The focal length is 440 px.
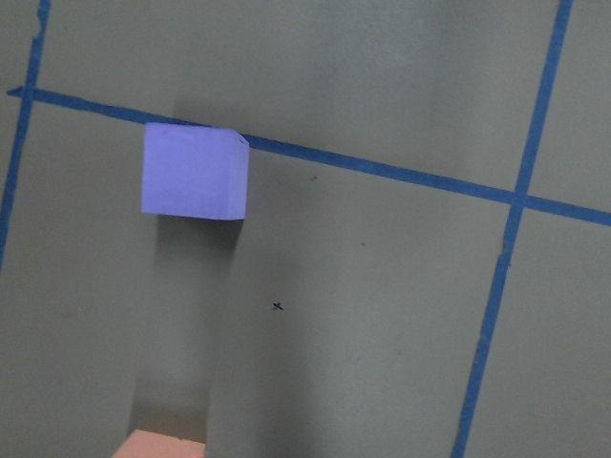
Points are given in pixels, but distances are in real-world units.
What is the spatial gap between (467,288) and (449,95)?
0.15 meters

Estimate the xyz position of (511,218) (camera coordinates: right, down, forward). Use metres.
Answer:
(0.160, -0.007, 0.345)

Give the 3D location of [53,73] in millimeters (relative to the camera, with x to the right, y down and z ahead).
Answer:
(-204, -124, 356)

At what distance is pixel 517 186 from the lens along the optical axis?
1.128 feet

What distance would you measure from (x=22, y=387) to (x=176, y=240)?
0.18 metres

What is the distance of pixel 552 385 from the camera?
349 mm

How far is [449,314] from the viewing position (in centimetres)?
35.1

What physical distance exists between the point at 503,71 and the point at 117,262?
1.120 feet

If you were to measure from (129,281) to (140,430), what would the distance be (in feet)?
0.41

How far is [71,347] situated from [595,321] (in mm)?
423

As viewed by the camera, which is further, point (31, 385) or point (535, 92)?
point (31, 385)

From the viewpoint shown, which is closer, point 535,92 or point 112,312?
point 535,92

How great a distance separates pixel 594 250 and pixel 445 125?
15.2 cm

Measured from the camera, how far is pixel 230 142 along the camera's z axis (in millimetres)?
292

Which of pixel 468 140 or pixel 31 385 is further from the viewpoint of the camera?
pixel 31 385

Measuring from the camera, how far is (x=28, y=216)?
36.1 cm

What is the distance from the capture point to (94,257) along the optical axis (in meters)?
0.36

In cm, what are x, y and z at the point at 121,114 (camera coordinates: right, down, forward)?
(-14.9, -9.1, 35.4)

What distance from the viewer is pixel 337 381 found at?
1.171 ft

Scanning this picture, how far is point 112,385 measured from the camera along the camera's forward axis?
14.38 inches

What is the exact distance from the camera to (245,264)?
0.36 meters
